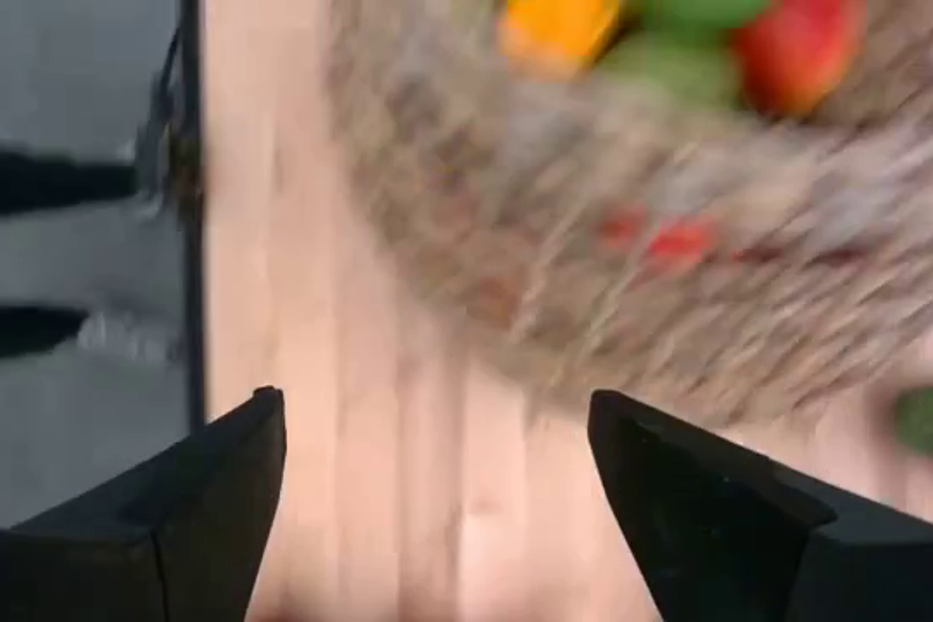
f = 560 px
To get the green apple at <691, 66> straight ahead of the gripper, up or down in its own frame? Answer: Up.
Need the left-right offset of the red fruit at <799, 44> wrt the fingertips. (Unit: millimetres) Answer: Right: 197 mm.
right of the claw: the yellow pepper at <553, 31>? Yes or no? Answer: Yes.
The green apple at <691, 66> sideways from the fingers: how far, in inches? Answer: Right: 5.8 in.
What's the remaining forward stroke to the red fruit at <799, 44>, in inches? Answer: Roughly 8.6 in.
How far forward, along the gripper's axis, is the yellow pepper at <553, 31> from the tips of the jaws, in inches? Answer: Roughly 9.4 in.
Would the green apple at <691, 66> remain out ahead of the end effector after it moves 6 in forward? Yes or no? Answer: Yes.
